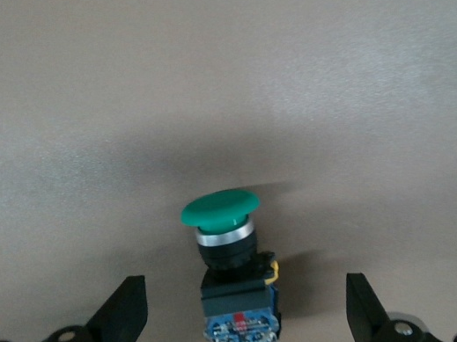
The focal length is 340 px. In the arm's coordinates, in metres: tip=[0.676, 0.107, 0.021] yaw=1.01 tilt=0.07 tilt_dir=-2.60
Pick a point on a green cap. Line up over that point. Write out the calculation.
Green cap: at (220, 212)
Spot straight below the gripper: (246, 280)
Gap right in the image ≈ -0.012 m
Gap up in the image ≈ 0.035 m
Image right, in the arm's axes = (cos(yaw), sin(yaw)) = (cos(1.01), sin(1.01)) = (0.532, 0.847)
Image up, in the arm's axes = (-sin(yaw), cos(yaw)) = (-0.847, 0.532)
Move = gap right * image right + gap up * image up = -0.012 * (0.532, 0.847) + 0.035 * (-0.847, 0.532) = (-0.036, 0.008) m
Target = tip + move = (0.676, 0.107) + (-0.036, 0.008) = (0.640, 0.115) m
Distance to move = sqrt((-0.036)^2 + 0.008^2) = 0.037 m
Lined up before the move (within 0.02 m)? 0.037 >= 0.02, so no
